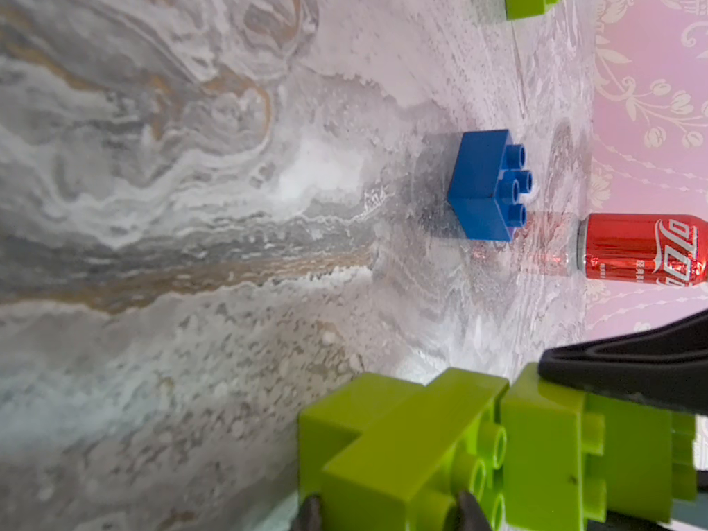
range to pixel (17, 118) (cm)	6.4
range to pixel (75, 509) (cm)	7.5
range to pixel (209, 320) (cm)	9.2
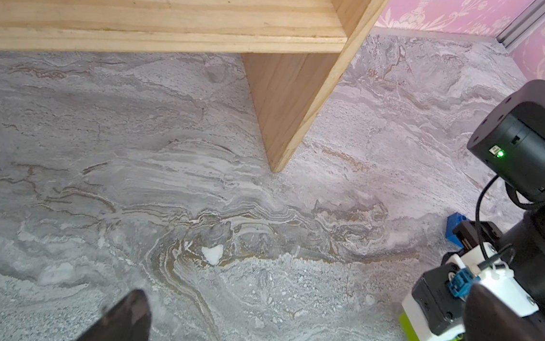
range to pixel (236, 40) (cm)	19.3
range to pixel (160, 318) (cm)	32.2
range to pixel (517, 54) (cm)	72.8
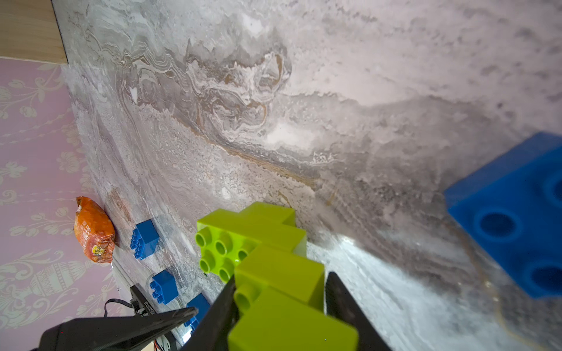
range to pixel (461, 200) (cm)	6.3
range to pixel (98, 220) (cm)	45.1
range to pixel (246, 171) (cm)	14.8
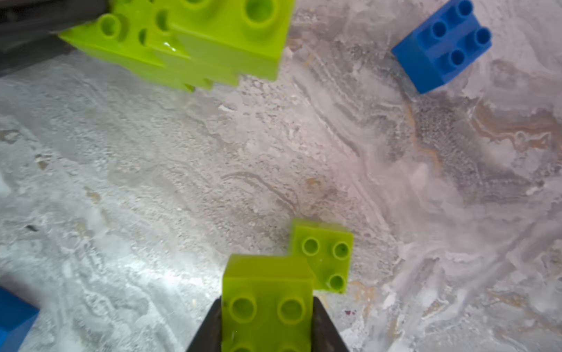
range to pixel (90, 216) (cm)	13.3
range to pixel (65, 129) (cm)	12.9
range to pixel (2, 328) (cm)	11.3
